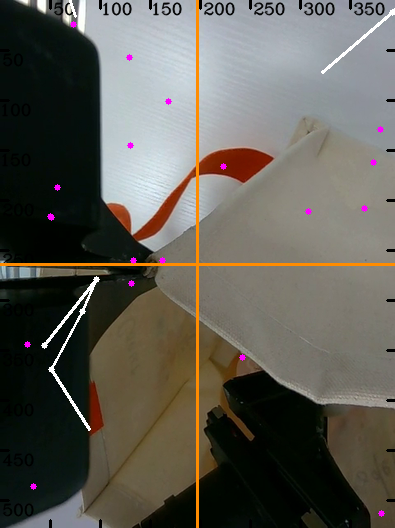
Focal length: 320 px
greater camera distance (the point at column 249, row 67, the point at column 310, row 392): The point at column 249, row 67
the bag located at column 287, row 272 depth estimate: 145 millimeters
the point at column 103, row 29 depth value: 299 millimeters
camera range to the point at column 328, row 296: 133 millimeters
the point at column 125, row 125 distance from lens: 336 millimeters
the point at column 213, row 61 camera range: 285 millimeters
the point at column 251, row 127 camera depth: 301 millimeters
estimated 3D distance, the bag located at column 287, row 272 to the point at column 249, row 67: 223 millimeters
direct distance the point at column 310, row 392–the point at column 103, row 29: 352 millimeters
